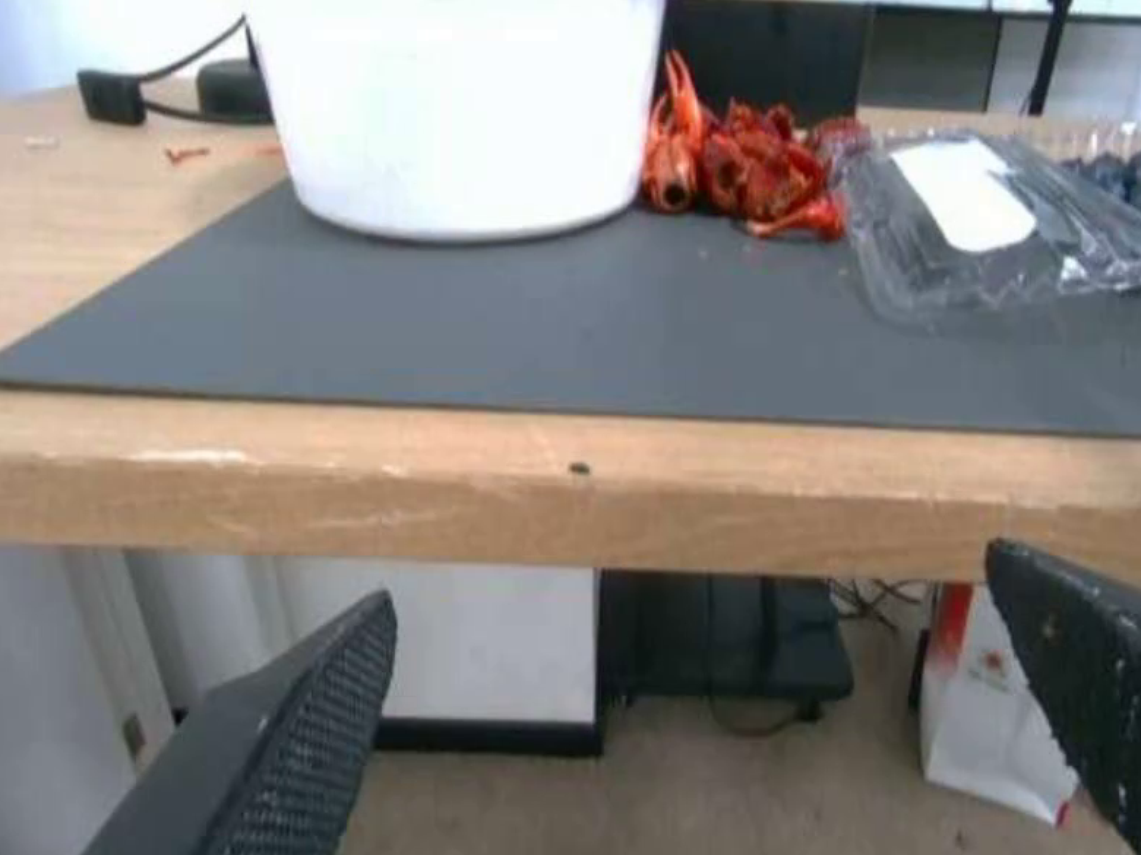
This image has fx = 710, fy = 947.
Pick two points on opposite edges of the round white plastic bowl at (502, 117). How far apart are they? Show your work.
Actual size ≈ 18.0 cm
Edge pixels: (275, 117), (645, 117)
Apparent size = 645 - 275 = 370 px
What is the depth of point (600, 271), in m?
0.32
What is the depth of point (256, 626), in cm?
97.6
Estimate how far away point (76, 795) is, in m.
0.91
